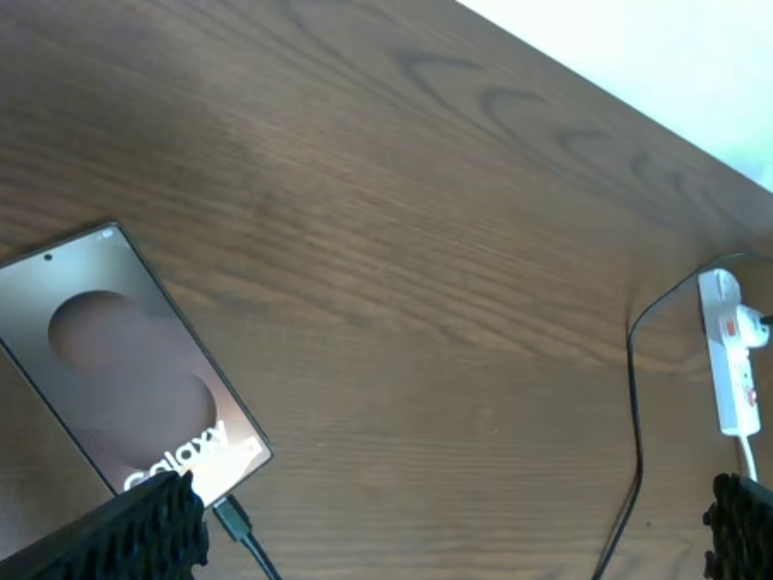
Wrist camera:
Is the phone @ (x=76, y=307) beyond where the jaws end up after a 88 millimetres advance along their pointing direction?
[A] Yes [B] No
A

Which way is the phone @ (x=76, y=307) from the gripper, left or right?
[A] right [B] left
B

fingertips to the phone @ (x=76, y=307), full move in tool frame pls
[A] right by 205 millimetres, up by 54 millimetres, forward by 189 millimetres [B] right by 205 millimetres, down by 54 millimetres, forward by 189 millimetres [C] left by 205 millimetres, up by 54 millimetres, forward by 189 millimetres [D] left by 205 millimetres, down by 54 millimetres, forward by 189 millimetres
D

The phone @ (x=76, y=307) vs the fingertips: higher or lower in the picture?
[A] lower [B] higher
B

